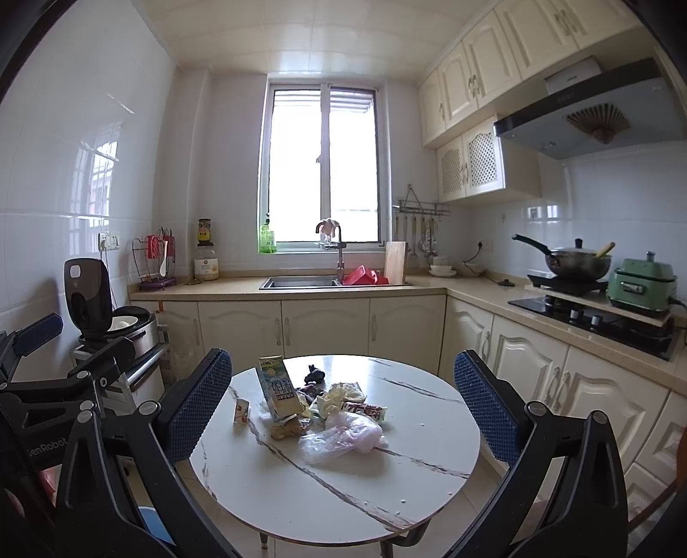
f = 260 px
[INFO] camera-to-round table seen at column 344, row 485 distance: 30 cm
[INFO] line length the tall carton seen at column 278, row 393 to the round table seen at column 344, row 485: 20 cm
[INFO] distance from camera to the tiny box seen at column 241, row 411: 45 cm
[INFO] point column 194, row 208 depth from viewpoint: 157 cm
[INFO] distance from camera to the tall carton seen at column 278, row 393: 43 cm
